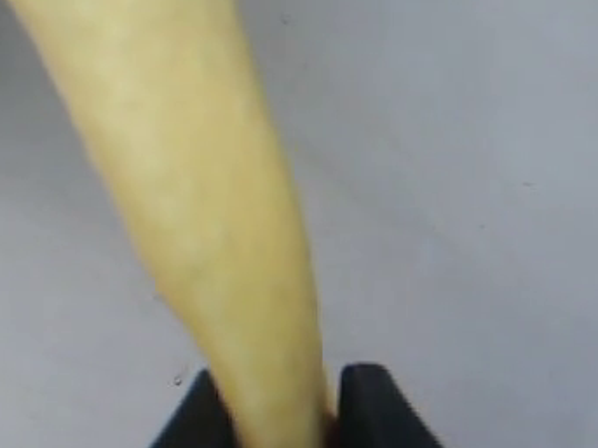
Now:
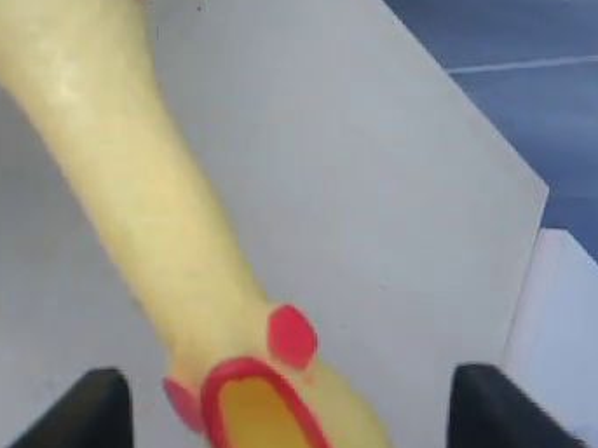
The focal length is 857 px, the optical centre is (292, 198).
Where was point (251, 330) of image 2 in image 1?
moved
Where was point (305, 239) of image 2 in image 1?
[439, 131]
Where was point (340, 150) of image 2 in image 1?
[480, 26]
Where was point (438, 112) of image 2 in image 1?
out of view
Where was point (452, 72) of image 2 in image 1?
out of view
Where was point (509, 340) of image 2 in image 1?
out of view
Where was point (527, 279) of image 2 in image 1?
out of view
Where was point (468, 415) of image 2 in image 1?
on the gripper
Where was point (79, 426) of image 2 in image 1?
on the gripper
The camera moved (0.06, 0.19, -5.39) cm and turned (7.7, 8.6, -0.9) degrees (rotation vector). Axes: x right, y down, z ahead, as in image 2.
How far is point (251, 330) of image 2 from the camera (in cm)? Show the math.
Match in image 1: it moved, so can't triangulate
Estimated depth ≈ 14.9 cm
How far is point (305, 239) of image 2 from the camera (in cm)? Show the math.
Match in image 1: (439, 131)
Lens distortion: small
Corrected for the turn = (439, 131) rotated by (-7.7, -8.6, 0.9) degrees = (309, 248)
Disparity in y = 248 - 239 = 9 px, too small to triangulate
Estimated depth ≈ 48.7 cm
